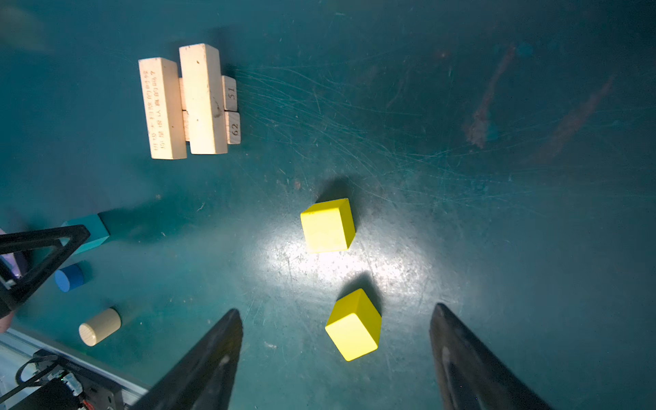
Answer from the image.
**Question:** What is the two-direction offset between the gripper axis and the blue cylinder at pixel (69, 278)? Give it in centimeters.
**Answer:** Left 34.2 cm / down 15.1 cm.

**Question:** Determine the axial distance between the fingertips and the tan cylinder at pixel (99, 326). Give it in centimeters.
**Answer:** 12.7 cm.

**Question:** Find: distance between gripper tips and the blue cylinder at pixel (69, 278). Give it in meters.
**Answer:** 0.408 m.

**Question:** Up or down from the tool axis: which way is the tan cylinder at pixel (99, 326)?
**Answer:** Down.

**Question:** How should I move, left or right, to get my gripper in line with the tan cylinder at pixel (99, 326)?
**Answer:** Left.

